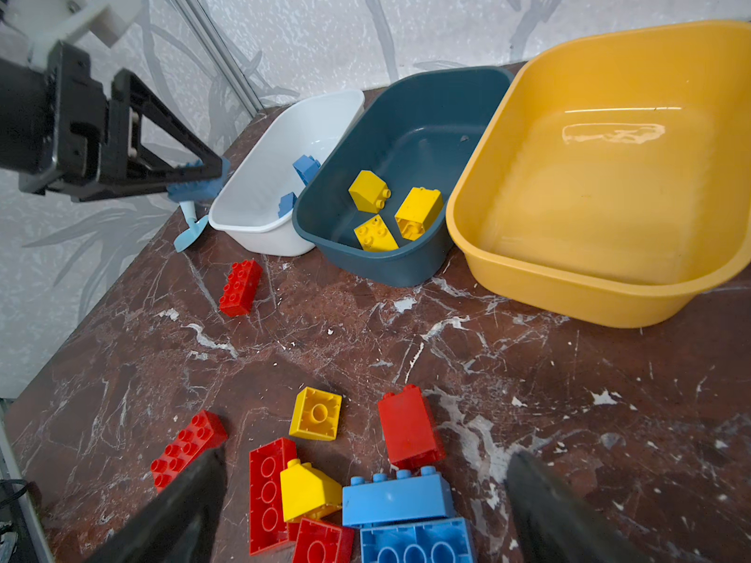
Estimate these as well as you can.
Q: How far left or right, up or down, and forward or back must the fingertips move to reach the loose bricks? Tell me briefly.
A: 0.9 inches right, 4.1 inches down and 2.1 inches forward, gripper frame.
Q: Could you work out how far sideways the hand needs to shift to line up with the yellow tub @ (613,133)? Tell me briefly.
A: Looks like 9.5 inches right.
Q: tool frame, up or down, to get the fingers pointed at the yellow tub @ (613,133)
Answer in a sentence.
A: In the tool frame, the vertical direction toward the yellow tub @ (613,133) is up.
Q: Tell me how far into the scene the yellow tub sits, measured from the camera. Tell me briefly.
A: Depth: 11.7 inches.
